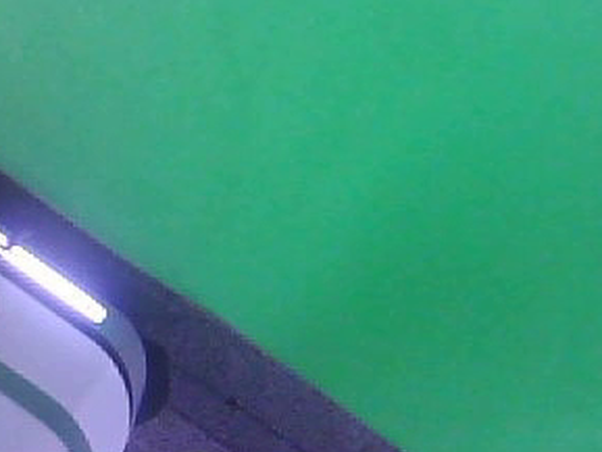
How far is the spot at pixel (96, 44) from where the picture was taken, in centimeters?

It's about 33.5 cm away.

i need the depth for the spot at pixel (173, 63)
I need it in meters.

Its depth is about 0.337 m.

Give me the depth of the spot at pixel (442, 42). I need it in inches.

13.4 in from the camera.

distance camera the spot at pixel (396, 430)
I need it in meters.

0.351 m, roughly.

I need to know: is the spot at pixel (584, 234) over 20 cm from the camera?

Yes.

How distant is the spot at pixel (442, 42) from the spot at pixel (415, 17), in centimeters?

That's roughly 1.2 cm.

